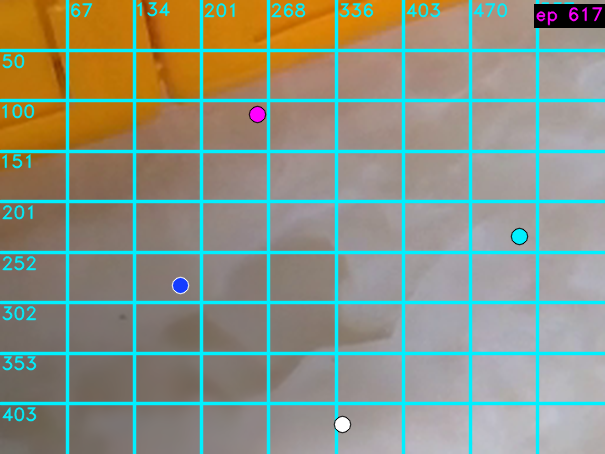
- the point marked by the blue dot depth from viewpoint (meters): 0.186
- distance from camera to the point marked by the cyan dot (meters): 0.203
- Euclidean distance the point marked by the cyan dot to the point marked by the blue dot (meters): 0.075
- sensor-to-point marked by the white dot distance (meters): 0.187
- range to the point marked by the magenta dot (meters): 0.197
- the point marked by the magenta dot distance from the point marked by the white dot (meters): 0.067
